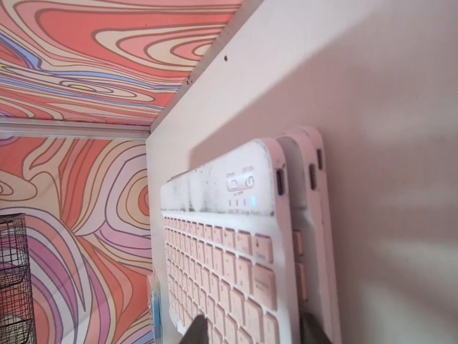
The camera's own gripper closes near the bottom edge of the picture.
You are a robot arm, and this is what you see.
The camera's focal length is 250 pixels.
(1) how far left-right is the port at <280, 171> relative to the hand
(Unit: metres) Round it.
Solution: The left-right offset of the port at <280, 171> with respect to the end effector is 0.01 m to the right.
(2) Does the hand's line of travel pass the white keyboard at <231, 279> at a distance of 0.011 m or less? Yes or no?
Solution: No.
(3) Distance the end effector must still advance to come level with the port at <280, 171>? (Unit: metres) Round it.
Solution: Measured along the approach axis, the fingertips are short of the port at <280, 171> by 0.03 m.
(4) What forward distance along the approach axis separates the fingertips from the white keyboard at <231, 279>? (Unit: metres) Round it.
Solution: The remaining forward travel before the fingers are even with the white keyboard at <231, 279> is 0.04 m.
